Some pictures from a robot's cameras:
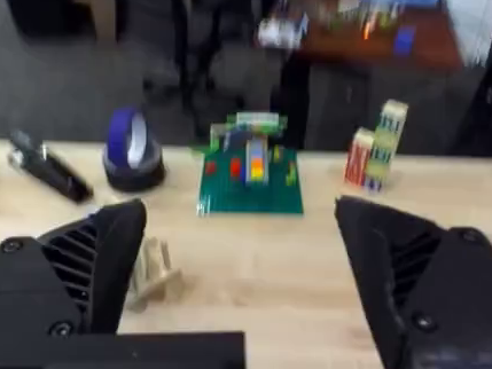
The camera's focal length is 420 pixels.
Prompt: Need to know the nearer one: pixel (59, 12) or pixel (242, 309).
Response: Pixel (242, 309).

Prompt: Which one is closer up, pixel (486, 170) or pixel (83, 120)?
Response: Pixel (486, 170).

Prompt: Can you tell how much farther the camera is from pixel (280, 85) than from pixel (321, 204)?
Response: 3.0 feet.

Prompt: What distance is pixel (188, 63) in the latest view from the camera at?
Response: 6.5 feet.

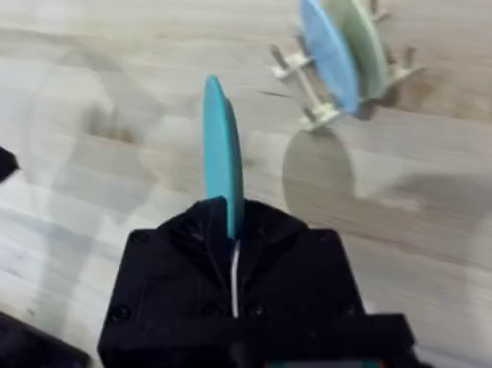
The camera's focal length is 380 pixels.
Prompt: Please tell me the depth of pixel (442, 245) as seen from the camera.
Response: 1.2 feet.

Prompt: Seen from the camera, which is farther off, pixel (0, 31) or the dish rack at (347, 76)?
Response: Pixel (0, 31).

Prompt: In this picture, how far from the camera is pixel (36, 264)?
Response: 1.7 feet.

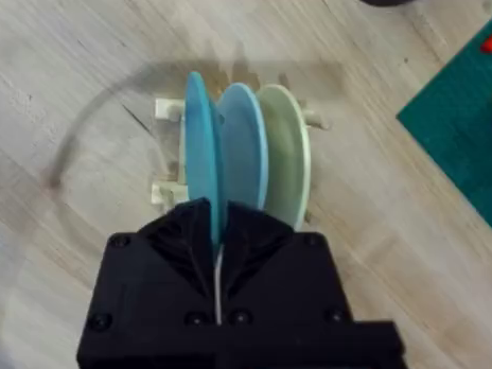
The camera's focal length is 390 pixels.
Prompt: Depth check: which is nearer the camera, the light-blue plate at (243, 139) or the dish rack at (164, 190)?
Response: The light-blue plate.

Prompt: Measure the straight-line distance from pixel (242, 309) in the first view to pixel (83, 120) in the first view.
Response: 6.9 feet.

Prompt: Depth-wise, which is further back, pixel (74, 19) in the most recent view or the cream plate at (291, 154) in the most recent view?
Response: Pixel (74, 19) in the most recent view.

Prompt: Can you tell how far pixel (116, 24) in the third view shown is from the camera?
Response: 0.9 feet.

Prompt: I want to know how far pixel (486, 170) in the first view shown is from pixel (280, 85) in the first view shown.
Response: 3.1 feet.

